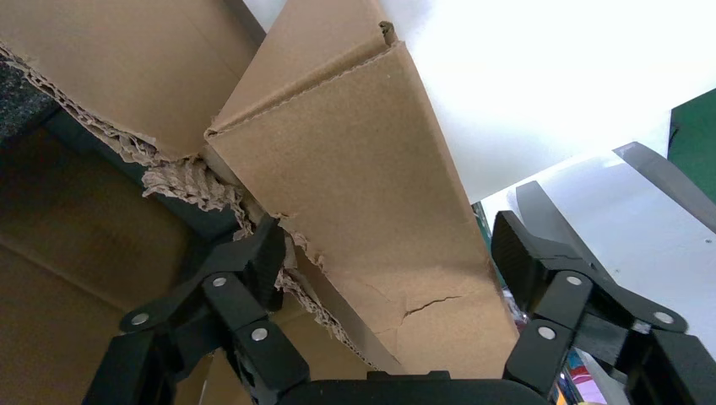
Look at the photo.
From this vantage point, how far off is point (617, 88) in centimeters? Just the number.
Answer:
33.0
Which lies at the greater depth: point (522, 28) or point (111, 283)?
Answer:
point (111, 283)
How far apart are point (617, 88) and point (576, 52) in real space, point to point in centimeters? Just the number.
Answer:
5.8
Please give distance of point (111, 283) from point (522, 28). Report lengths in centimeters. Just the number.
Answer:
47.2
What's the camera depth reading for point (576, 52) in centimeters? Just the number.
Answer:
31.0
